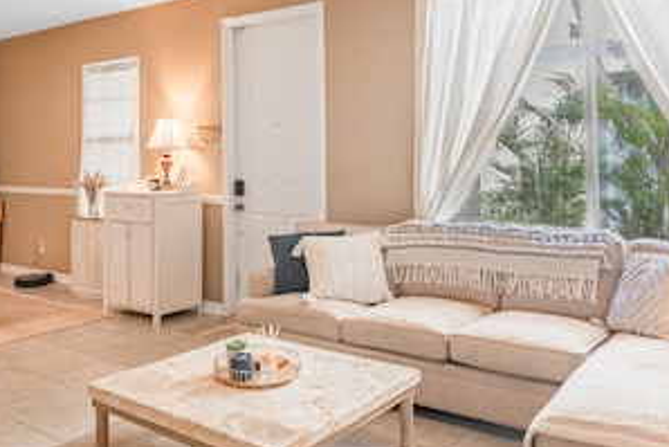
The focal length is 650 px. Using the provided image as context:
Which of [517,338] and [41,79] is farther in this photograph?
[41,79]

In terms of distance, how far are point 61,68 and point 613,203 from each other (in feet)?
17.7

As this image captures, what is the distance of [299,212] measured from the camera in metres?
4.98

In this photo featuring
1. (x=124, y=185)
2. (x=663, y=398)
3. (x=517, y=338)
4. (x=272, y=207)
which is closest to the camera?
(x=663, y=398)

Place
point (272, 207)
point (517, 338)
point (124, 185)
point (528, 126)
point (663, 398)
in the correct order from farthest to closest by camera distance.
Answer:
point (124, 185)
point (272, 207)
point (528, 126)
point (517, 338)
point (663, 398)

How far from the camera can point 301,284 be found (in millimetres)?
4084

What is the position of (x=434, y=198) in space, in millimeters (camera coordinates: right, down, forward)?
(608, -182, 4197)

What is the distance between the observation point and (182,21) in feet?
17.7

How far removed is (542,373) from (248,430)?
146 centimetres

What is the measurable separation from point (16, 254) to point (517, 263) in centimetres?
570

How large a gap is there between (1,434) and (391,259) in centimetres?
229

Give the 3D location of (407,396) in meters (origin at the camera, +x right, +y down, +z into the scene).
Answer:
(0.28, 0.69, 2.85)

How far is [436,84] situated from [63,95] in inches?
167

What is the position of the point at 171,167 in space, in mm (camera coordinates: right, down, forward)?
(-1449, -509, 5560)

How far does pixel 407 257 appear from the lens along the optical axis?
3.98 meters

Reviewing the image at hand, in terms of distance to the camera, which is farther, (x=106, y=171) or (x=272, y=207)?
(x=106, y=171)

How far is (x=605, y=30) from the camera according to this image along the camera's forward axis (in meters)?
3.79

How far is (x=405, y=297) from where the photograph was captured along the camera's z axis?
13.1 ft

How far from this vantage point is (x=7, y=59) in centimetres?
700

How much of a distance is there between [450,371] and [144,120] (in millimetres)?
3754

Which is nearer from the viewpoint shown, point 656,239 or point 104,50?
point 656,239

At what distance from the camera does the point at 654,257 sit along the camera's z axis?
336 centimetres

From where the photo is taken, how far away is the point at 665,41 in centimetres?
351
